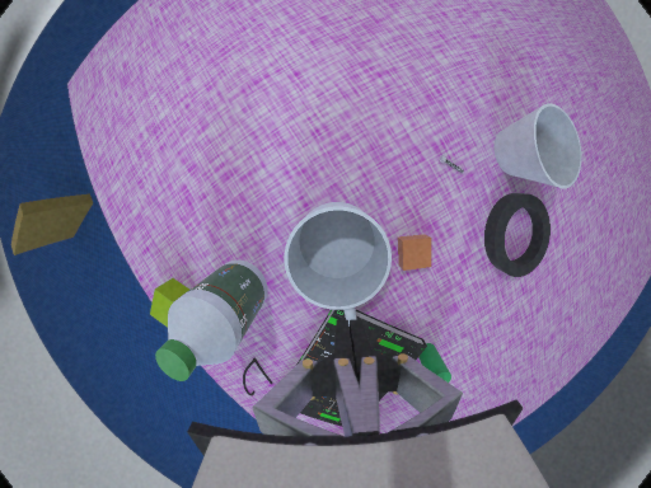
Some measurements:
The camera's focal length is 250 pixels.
I need to line up with the cylinder. How far sideways? Roughly is fine. Say it as you would aloud.
Answer: Right one hundred twenty-two millimetres.
Is the fingertip distance to the block @ x=165, y=299 shorter than 100 millimetres? True or false?
Answer: False.
Please say if the bolt is on the left or right of the tool.
Answer: Right.
